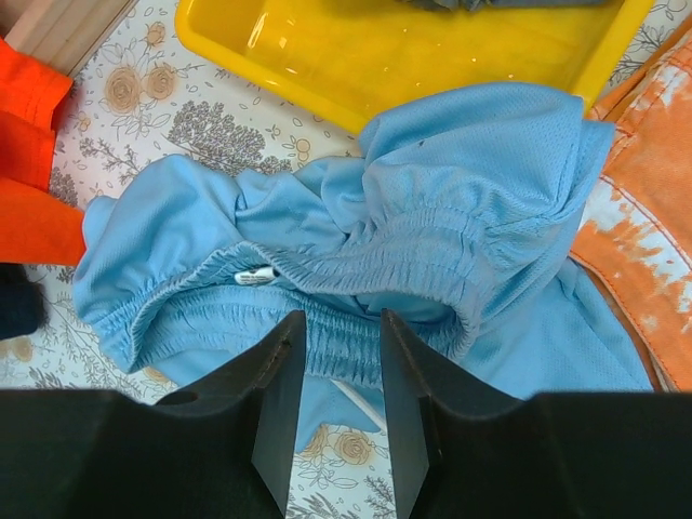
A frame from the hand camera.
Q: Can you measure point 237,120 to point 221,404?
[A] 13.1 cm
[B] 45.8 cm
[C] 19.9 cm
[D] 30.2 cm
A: [D] 30.2 cm
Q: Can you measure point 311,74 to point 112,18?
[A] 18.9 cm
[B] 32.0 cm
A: [A] 18.9 cm
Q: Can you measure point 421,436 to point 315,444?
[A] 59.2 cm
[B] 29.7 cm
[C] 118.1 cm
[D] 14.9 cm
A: [B] 29.7 cm
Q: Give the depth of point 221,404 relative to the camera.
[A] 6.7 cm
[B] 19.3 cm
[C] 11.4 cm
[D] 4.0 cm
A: [A] 6.7 cm
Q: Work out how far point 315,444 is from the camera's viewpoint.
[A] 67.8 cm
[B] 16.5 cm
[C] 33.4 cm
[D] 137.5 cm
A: [C] 33.4 cm
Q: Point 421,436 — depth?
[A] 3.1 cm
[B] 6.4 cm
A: [B] 6.4 cm
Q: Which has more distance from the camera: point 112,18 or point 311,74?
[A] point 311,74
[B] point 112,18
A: [B] point 112,18
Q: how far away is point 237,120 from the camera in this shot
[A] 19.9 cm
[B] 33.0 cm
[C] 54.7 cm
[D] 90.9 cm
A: [B] 33.0 cm
